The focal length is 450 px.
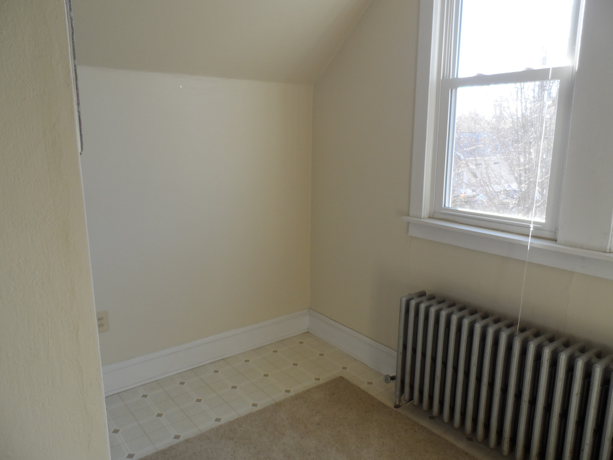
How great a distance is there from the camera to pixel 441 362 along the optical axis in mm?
2066

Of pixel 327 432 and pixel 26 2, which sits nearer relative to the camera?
pixel 26 2

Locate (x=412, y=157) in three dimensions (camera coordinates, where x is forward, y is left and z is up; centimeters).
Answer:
(232, -55, 37)

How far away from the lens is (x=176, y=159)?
2.47 m

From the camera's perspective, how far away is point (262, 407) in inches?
91.5

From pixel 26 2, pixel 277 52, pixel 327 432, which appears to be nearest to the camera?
pixel 26 2

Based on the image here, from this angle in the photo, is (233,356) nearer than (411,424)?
No

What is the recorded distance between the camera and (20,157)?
0.77m

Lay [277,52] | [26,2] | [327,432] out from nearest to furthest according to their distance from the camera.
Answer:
[26,2] < [327,432] < [277,52]

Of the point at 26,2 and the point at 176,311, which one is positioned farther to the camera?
the point at 176,311

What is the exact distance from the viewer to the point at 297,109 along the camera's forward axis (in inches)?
114

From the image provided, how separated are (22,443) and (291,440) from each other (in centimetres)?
143

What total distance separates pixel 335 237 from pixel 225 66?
122 cm

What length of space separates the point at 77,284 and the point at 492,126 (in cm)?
183

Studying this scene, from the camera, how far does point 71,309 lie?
85 cm

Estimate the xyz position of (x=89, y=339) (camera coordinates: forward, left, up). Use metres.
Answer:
(0.88, 0.42, -0.21)

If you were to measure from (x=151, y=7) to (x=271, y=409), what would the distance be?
200 centimetres

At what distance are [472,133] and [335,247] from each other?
115cm

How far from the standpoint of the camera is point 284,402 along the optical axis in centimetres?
236

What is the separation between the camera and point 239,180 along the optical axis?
107 inches

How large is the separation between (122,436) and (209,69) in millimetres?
1915

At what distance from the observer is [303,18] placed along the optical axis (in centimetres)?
236

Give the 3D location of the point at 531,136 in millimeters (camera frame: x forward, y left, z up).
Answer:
(1872, -943, 390)
